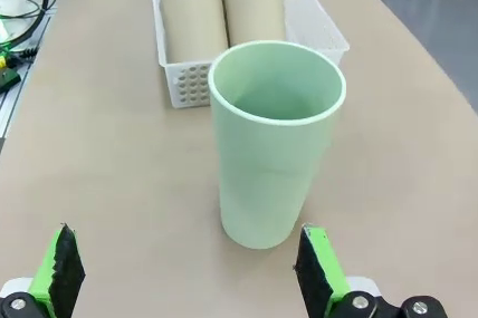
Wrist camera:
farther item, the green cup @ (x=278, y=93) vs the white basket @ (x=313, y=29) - the white basket
